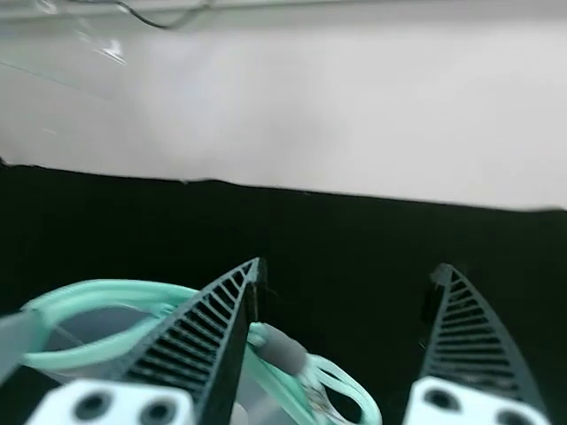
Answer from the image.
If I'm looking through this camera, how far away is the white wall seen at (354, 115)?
Roughly 41.2 cm.

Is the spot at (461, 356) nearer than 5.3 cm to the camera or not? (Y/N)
N.

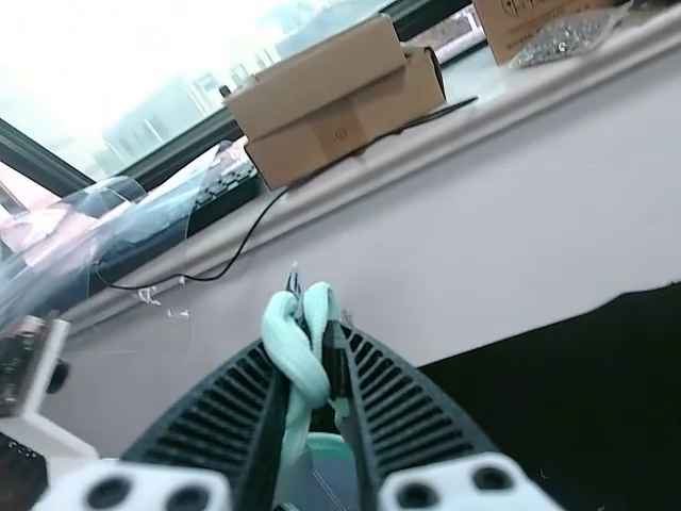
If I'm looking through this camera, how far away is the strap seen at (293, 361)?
Roughly 11.5 cm.

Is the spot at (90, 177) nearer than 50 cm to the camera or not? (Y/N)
N.

